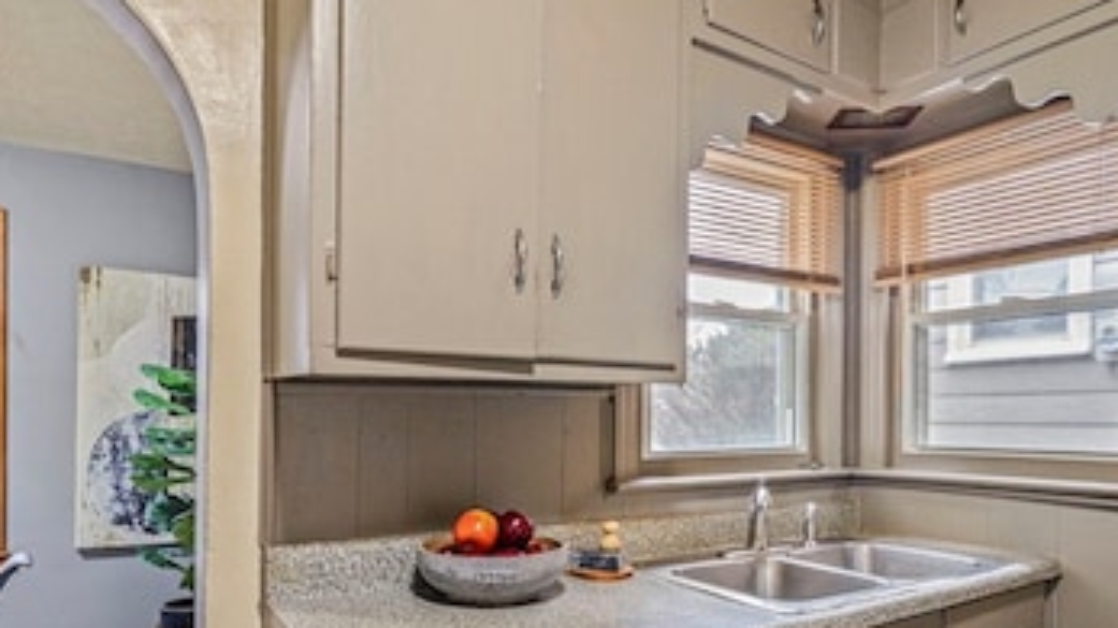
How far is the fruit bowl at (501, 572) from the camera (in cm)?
150.3
